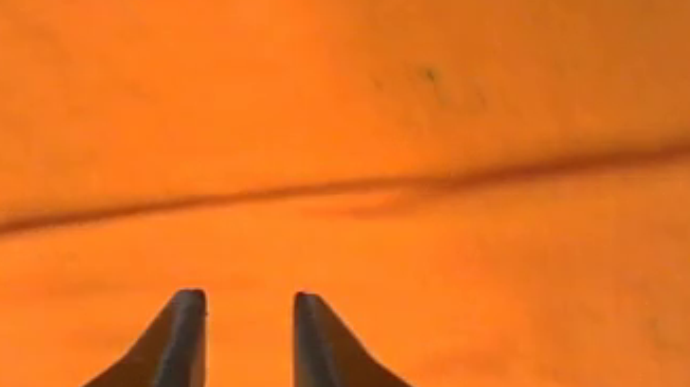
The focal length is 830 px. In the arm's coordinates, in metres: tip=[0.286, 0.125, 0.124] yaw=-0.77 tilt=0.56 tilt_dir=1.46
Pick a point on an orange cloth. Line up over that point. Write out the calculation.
Orange cloth: pixel (481, 15)
Going straight down, the gripper lands at: (388, 119)
Gap right in the image: about 0.024 m
Gap up in the image: about 0.033 m
Image right, in the arm's axes = (cos(yaw), sin(yaw)) = (cos(-0.77), sin(-0.77)) = (0.718, -0.696)
Image up, in the arm's axes = (-sin(yaw), cos(yaw)) = (0.696, 0.718)
Move = gap right * image right + gap up * image up = 0.024 * (0.718, -0.696) + 0.033 * (0.696, 0.718) = (0.040, 0.007) m
Target = tip + move = (0.286, 0.125) + (0.040, 0.007) = (0.326, 0.132) m
Distance to move = sqrt(0.040^2 + 0.007^2) = 0.041 m
Lined up before moving (within 0.02 m)? 0.041 >= 0.02, so no
